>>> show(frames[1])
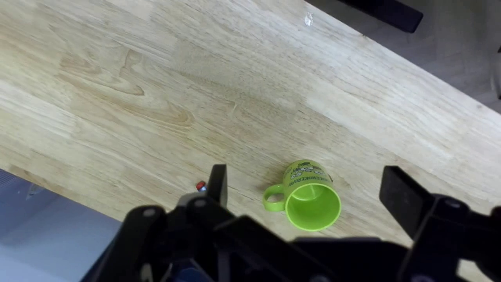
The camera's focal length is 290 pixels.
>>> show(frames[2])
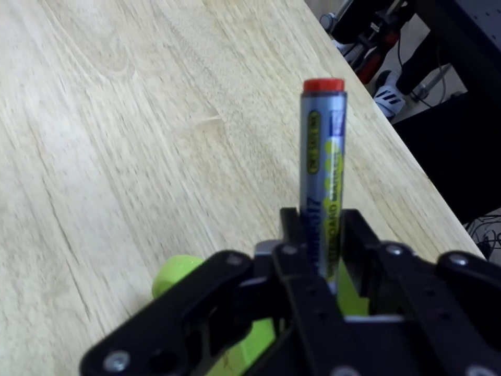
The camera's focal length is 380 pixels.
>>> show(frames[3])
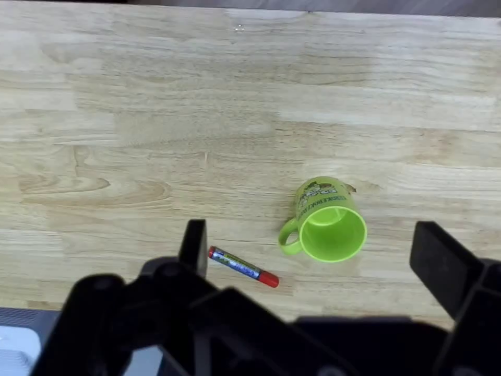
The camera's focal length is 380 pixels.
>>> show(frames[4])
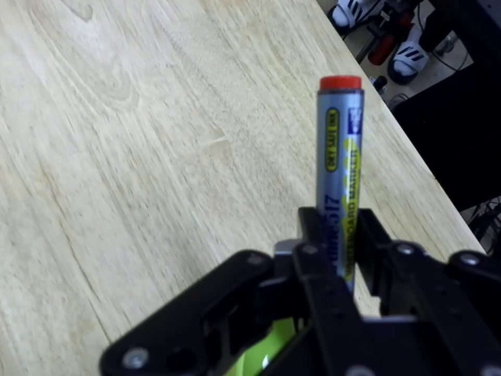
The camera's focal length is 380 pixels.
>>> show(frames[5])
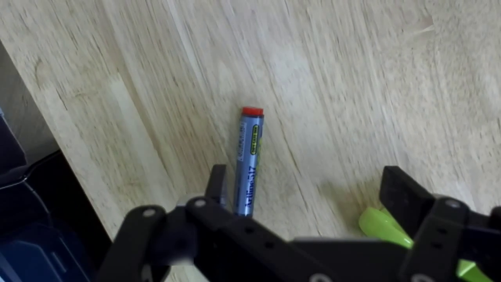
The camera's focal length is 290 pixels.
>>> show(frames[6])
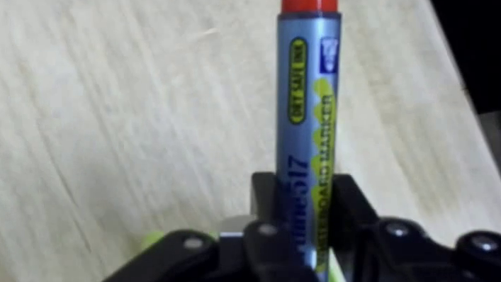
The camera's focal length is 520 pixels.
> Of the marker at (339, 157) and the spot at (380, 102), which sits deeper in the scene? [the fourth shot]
spot at (380, 102)
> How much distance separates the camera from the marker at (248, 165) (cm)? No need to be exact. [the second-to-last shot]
23
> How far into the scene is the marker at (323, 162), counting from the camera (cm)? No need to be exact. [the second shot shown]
15
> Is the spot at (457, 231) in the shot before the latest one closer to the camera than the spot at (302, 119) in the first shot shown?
yes
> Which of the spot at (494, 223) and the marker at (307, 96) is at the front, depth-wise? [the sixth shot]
marker at (307, 96)
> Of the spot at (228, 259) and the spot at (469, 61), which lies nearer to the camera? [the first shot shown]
spot at (228, 259)
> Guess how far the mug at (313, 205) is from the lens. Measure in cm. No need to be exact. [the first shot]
51
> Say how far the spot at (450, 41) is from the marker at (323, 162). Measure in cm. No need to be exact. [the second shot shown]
39
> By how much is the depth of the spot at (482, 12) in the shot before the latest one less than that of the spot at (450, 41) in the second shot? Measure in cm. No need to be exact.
20
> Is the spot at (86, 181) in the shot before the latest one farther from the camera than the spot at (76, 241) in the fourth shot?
no
